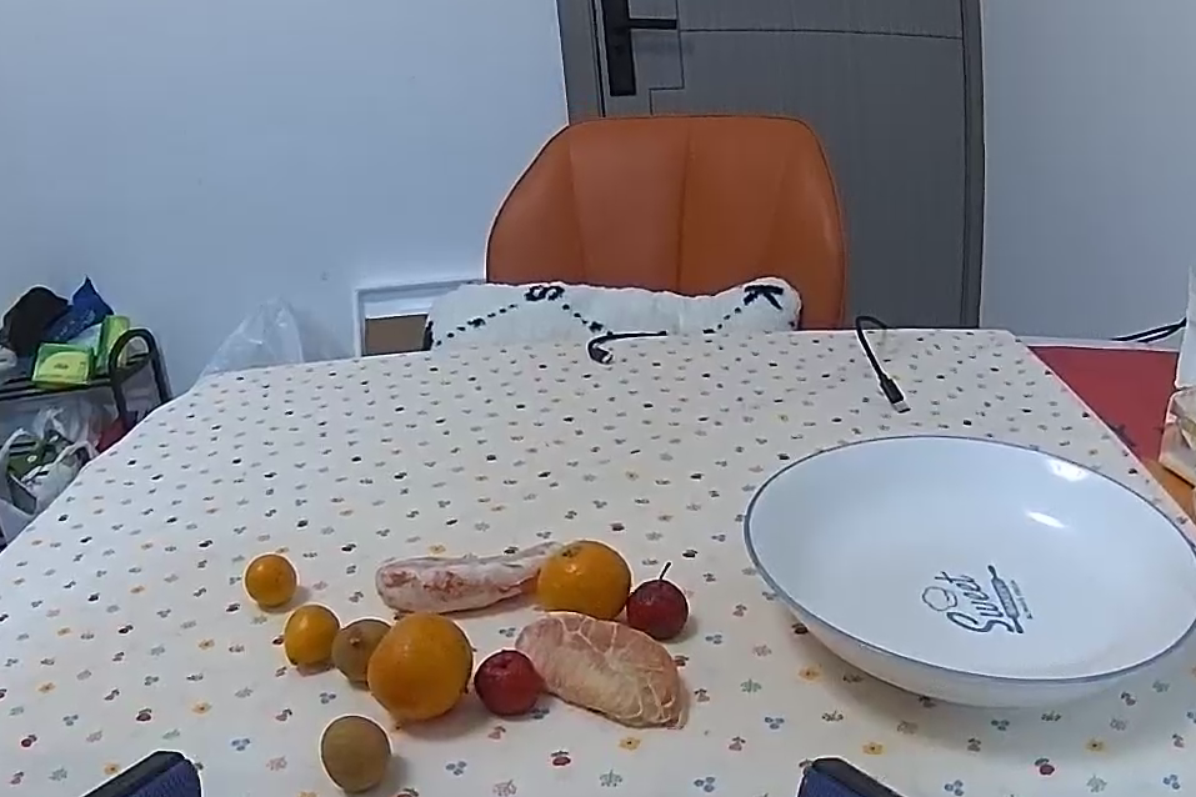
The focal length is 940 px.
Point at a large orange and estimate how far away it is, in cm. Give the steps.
Location: (421, 665)
Edges: (386, 709), (457, 625)
Span in the image = sqrt((457 - 386)^2 + (709 - 625)^2) = 110 px
Physical span ≈ 4.2 cm
Distance from the camera = focal length * physical span / span in the image = 940 * 4.2 / 110 = 35.9 cm
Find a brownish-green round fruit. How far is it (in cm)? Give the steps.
Location: (353, 743)
Edges: (328, 726), (382, 779)
Span in the image = sqrt((382 - 328)^2 + (779 - 726)^2) = 76 px
Physical span ≈ 2.7 cm
Distance from the camera = focal length * physical span / span in the image = 940 * 2.7 / 76 = 33.4 cm
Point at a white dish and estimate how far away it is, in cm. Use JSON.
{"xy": [970, 569], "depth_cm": 39.6}
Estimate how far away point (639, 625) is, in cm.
38.9
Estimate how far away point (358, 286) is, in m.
2.013
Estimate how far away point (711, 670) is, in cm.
36.9
